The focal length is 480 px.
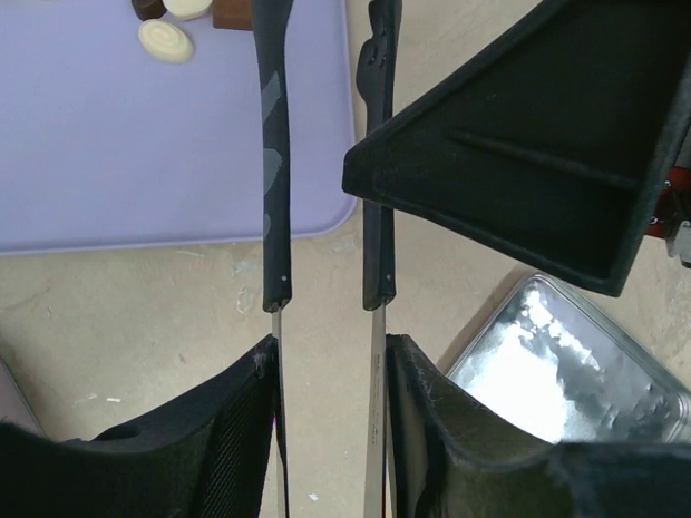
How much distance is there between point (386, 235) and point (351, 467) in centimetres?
26.1

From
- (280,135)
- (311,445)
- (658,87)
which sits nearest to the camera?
(658,87)

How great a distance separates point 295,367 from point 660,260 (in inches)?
11.95

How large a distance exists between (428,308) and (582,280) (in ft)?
0.844

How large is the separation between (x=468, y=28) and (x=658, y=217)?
0.311m

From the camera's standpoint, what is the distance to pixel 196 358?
1.129ft

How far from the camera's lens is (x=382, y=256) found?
5.47 inches

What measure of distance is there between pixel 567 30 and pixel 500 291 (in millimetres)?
285

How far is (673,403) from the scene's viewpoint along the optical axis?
0.365 metres

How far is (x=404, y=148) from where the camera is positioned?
0.128 m

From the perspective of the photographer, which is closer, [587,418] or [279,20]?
[279,20]

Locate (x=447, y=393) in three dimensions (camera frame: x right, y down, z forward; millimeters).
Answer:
(22, 28, 100)

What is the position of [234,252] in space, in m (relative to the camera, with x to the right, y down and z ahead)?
(-0.080, -0.005, 0.351)

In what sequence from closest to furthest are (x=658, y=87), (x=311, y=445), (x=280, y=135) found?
(x=658, y=87) < (x=280, y=135) < (x=311, y=445)

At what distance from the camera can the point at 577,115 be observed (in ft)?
0.334

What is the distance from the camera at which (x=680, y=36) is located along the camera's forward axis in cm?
8.8

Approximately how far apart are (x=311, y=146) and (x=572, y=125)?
0.270 metres

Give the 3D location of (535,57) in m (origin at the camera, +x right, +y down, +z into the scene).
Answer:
(0.042, -0.044, 0.104)

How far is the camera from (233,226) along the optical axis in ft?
1.143

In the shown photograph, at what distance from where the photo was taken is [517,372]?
14.02 inches

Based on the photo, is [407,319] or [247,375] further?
[407,319]

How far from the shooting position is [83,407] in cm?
33.6

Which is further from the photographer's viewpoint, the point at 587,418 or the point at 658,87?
the point at 587,418
